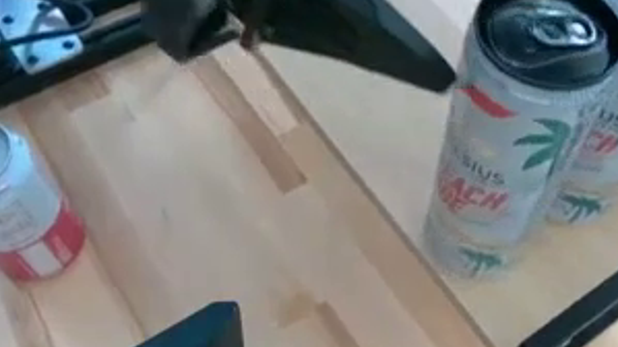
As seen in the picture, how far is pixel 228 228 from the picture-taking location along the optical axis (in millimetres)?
542

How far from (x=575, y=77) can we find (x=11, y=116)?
515 mm

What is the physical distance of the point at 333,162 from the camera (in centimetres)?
57.1

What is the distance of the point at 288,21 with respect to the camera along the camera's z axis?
0.258 meters

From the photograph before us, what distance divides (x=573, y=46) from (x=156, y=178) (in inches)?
15.95

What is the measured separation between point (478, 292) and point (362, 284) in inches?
6.79

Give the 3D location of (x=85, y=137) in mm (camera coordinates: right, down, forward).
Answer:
(-183, -29, 597)

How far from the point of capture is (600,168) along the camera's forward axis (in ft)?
1.024

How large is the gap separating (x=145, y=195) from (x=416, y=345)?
0.808 ft

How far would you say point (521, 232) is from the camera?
0.967ft

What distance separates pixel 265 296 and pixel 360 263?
0.076 meters

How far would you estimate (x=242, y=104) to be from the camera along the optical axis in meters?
0.609

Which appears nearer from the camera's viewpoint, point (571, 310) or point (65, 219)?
point (571, 310)

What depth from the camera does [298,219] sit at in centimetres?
54.3

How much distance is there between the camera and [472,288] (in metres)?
0.346

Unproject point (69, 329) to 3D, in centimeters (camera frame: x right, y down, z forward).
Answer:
(-16.9, 11.3, 50.2)

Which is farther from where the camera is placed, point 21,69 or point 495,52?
point 21,69

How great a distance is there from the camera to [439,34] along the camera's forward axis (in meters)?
0.445

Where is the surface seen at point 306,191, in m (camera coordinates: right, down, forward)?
(0.000, 0.015, 0.557)

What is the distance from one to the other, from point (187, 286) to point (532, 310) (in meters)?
0.273

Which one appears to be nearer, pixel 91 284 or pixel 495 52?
pixel 495 52

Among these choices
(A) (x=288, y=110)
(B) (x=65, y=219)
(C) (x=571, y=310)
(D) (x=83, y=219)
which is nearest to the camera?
(C) (x=571, y=310)

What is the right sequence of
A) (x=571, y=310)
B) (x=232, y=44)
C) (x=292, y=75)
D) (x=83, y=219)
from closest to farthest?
(x=571, y=310) → (x=292, y=75) → (x=83, y=219) → (x=232, y=44)
